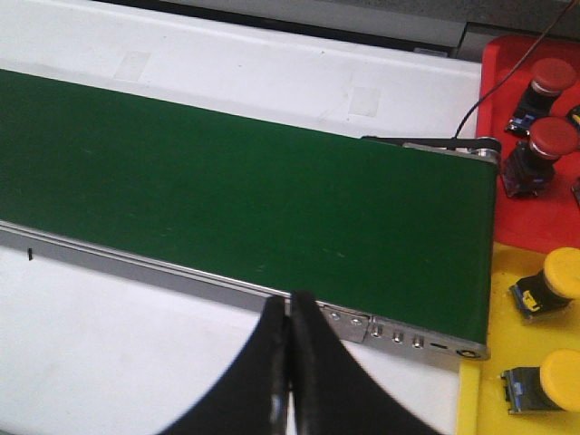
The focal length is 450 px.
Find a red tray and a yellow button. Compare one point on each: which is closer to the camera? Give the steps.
Red tray: at (542, 224), depth ~ 40.9 cm
Yellow button: at (560, 366), depth ~ 27.9 cm
Compare the depths: 27.9 < 40.9
Answer: yellow button
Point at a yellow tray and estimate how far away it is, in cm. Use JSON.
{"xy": [518, 344], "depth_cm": 35.9}
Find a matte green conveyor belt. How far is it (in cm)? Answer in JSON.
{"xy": [372, 226], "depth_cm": 34.3}
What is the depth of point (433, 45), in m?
0.525
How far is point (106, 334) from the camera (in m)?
0.380
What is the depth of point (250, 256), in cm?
33.4
